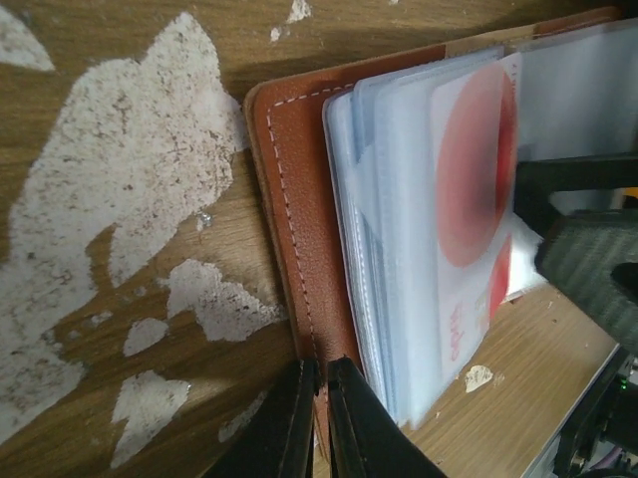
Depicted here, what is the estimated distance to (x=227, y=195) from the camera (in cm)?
7.2

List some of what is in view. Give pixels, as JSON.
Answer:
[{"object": "clear sleeve", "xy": [469, 199]}]

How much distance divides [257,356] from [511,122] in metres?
0.10

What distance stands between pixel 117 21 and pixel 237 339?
5.9 cm

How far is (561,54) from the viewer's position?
0.13m

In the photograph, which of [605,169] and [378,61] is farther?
[605,169]

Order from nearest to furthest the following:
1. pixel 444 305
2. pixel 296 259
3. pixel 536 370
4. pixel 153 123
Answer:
1. pixel 153 123
2. pixel 296 259
3. pixel 444 305
4. pixel 536 370

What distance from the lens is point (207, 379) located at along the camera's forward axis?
3.12 inches

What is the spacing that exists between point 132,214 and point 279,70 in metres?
0.04

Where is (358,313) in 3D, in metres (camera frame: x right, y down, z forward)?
(0.010, 0.016, 0.092)

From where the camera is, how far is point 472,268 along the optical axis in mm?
112

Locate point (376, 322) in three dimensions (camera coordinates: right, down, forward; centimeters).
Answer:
(1.4, 1.9, 9.3)

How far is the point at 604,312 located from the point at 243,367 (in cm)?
8.6

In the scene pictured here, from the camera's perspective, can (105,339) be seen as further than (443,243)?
No

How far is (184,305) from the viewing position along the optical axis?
72 millimetres

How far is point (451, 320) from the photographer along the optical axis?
11.0 cm

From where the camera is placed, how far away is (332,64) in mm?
81

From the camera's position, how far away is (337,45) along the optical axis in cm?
8.0
